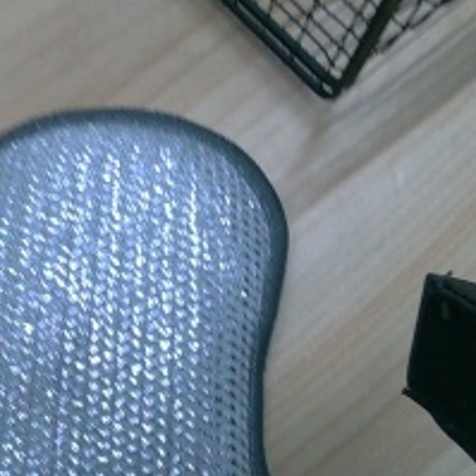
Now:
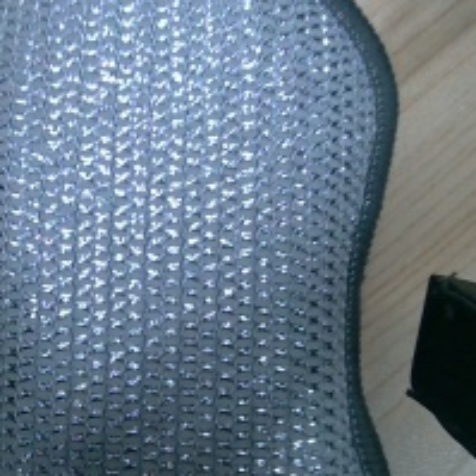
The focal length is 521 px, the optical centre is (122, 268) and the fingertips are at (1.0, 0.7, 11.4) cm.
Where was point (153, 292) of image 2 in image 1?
[94, 376]
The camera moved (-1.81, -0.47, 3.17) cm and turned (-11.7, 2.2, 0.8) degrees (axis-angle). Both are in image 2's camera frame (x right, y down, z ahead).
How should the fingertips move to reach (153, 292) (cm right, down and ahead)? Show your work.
Same point in image 1: (94, 376)
Lens distortion: small
With the camera's turn undone = (94, 376) rotated by (11.7, -2.2, -0.8) degrees = (75, 269)
Disparity in x = 75 - 153 = -78 px
Pixels from centre = 75 - 122 = -47 px
Depth = (focal length * move right - pixels from centre * move ahead) / disparity = (521 * (-1.81) - (-47) * 3.17) / (-78) = (-943.01 - (-148.99)) / (-78) = -794.02 / (-78) = 10.2 cm
Right of the camera = (x - centre x) * depth / focal length = (153 - 122) * 10.2 / 521 = 0.6 cm
Down from the camera = (y - centre y) * depth / focal length = (292 - 268) * 10.2 / 521 = 0.5 cm
Offset = (right, down, depth) - fingertips = (0.6, 0.5, 10.2) - (1.0, 0.7, 11.4) = (-0.4, -0.2, -1.2) cm
Between the fingers? yes
